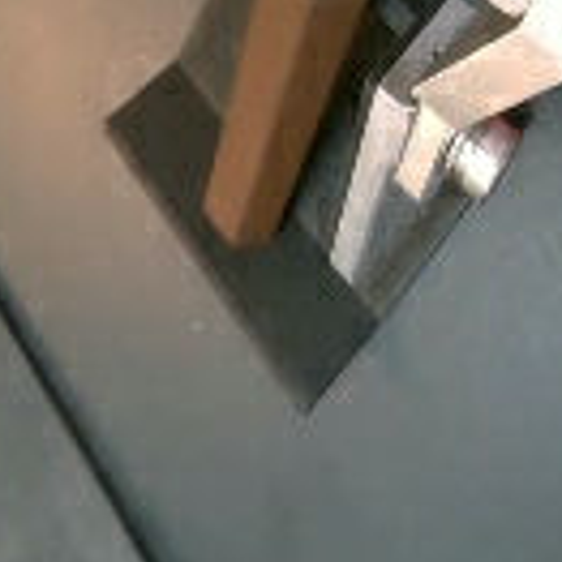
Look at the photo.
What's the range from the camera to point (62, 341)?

Approximately 13.5 in

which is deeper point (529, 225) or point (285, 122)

Point (529, 225)

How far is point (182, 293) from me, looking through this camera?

Approximately 12.1 in

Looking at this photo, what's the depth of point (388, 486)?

Approximately 11.1 in

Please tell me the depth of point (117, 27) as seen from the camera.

Approximately 11.9 in

